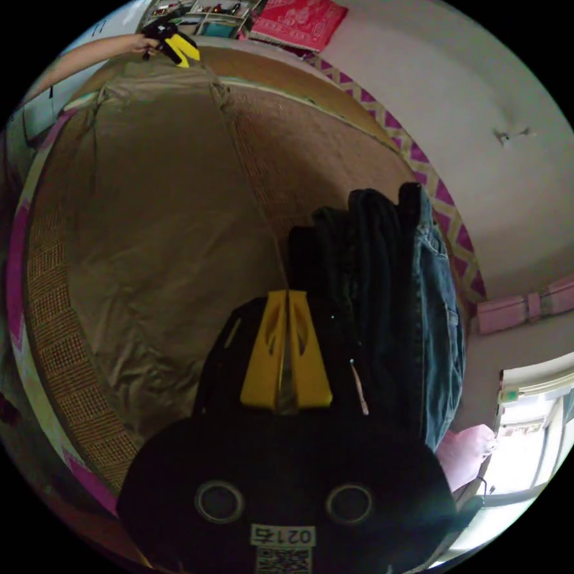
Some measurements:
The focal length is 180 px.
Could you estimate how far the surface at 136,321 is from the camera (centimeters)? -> It's about 17.2 cm away.
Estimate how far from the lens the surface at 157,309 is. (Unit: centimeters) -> I'd say 18.8 cm.
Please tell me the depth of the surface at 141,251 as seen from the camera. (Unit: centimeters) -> The camera is 19.1 cm from the surface at 141,251.
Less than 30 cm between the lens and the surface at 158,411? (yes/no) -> yes
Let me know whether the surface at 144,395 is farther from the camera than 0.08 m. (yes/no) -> yes
